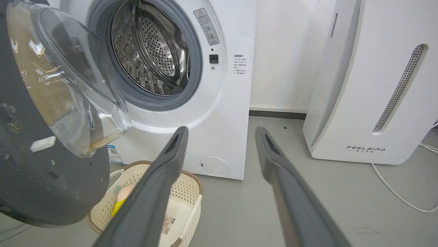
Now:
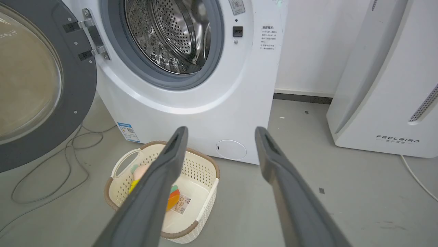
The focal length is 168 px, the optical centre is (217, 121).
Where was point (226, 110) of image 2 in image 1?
[208, 128]
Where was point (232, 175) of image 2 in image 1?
[217, 192]
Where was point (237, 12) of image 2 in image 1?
[212, 43]
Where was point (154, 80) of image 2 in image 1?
[138, 101]
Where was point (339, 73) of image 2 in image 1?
[311, 91]
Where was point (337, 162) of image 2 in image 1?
[315, 173]
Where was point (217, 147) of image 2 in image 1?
[201, 164]
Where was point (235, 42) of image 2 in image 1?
[212, 68]
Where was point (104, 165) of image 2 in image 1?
hidden
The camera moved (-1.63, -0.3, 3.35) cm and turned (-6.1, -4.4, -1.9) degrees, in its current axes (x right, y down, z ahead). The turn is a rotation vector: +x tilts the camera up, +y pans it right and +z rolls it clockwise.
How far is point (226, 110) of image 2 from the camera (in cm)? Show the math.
In image 1: (208, 128)
Lens distortion: small
Corrected for the turn = (208, 128) rotated by (6.1, 4.4, 1.9) degrees = (221, 110)
Parallax in x = 221 - 226 = -5 px, too small to triangulate
Estimated depth ≈ 49.9 cm
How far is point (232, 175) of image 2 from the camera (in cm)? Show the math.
In image 1: (217, 192)
Lens distortion: small
Corrected for the turn = (217, 192) rotated by (6.1, 4.4, 1.9) degrees = (228, 172)
Parallax in x = 228 - 232 = -4 px, too small to triangulate
Estimated depth ≈ 63.4 cm
